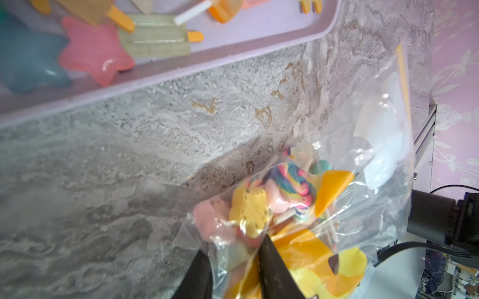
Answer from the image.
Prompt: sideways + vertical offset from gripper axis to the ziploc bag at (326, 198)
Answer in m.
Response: Go 0.050 m to the right and 0.022 m up.

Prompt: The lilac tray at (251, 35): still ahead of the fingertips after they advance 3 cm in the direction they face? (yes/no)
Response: yes

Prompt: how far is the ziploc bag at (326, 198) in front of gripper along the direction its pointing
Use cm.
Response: It's 0.9 cm.

